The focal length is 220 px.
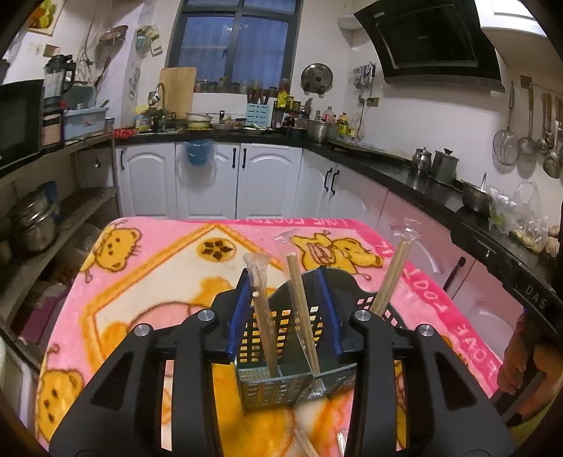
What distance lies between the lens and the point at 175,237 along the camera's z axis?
1.575 ft

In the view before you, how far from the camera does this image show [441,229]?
1.530 ft

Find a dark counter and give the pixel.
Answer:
(440, 197)

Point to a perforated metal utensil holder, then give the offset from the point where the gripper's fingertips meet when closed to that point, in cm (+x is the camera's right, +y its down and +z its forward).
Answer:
(278, 383), offset (-0.2, 9.6, 1.2)

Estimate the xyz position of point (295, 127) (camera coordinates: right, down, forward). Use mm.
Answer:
(111, -748, 1568)

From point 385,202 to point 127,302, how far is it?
2.535ft

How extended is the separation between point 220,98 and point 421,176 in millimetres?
1591

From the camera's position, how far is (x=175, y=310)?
0.299 metres

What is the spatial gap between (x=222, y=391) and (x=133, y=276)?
0.900ft

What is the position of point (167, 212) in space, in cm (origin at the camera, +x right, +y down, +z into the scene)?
(-77.8, -7.4, 134.0)

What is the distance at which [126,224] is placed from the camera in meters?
0.469

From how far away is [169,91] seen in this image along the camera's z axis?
1.346 meters

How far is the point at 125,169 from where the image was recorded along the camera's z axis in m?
1.107

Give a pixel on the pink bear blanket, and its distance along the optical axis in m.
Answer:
(151,267), 0.373 m

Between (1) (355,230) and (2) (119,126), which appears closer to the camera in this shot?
(1) (355,230)

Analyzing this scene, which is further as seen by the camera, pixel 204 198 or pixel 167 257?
pixel 204 198

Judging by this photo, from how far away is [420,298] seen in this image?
38.6cm

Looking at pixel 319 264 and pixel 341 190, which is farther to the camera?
pixel 341 190

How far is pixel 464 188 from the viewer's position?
0.469 metres

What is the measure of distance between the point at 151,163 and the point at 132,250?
989 mm
